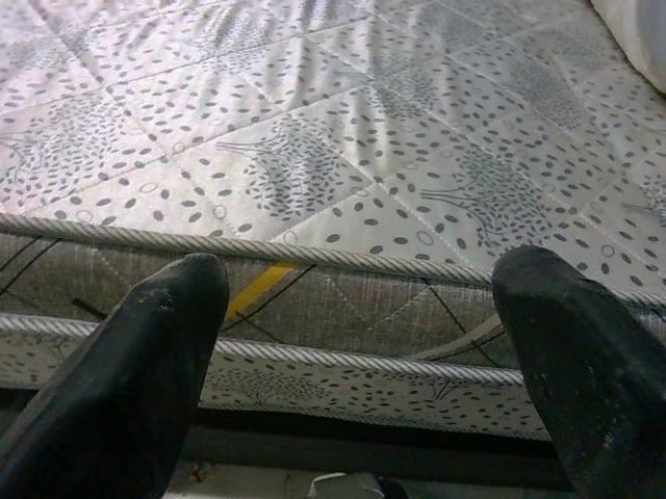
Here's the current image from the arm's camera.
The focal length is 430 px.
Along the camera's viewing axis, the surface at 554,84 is 41 cm out.
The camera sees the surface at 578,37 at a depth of 49 cm.
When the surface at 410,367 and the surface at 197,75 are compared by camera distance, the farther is the surface at 197,75.
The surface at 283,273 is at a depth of 25 cm.
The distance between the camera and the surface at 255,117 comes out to 32 cm.
